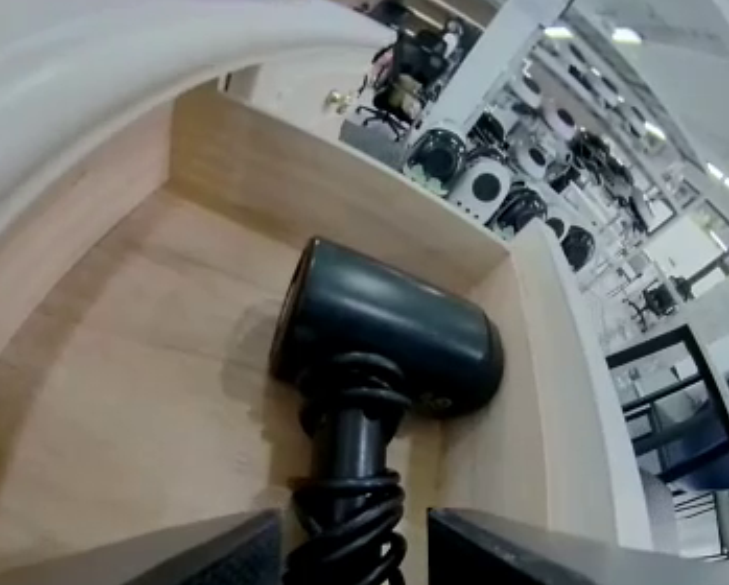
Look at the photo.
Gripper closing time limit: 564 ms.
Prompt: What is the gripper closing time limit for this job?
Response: The gripper closing time limit is 564 ms.

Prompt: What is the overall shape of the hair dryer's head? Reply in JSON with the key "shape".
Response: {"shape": "cylinder"}

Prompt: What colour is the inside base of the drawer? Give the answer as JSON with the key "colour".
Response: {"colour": "light brown"}

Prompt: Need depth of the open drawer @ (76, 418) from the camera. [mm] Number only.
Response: 103

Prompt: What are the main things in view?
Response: A hair dryer with a coiled cord lies in an open drawer, with gripper jaws at the bottom edge and a room with chairs and equipment behind.

